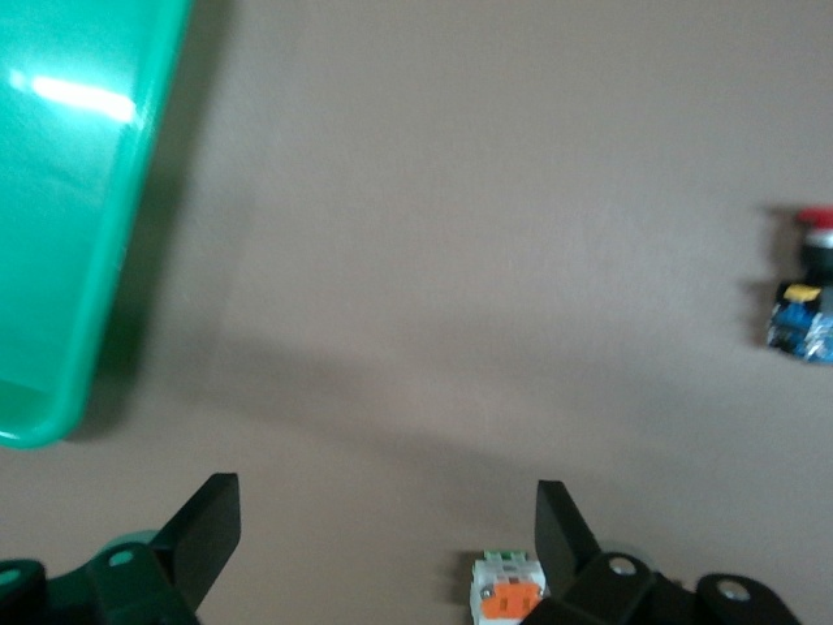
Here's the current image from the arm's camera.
To get my fingers lined up with the green tray @ x=85, y=64, which way and how far do I move sideways? A rough figure will do.
Left: 6in.

How far ahead of the fingertips is the green tray @ x=85, y=64, measured along the gripper's pointing direction? A rough figure will do.
3in.

I'm the arm. In my wrist camera, how far is the green tray @ x=85, y=64 above or below where I'm pointing? A rough figure will do.
Up: 7in.

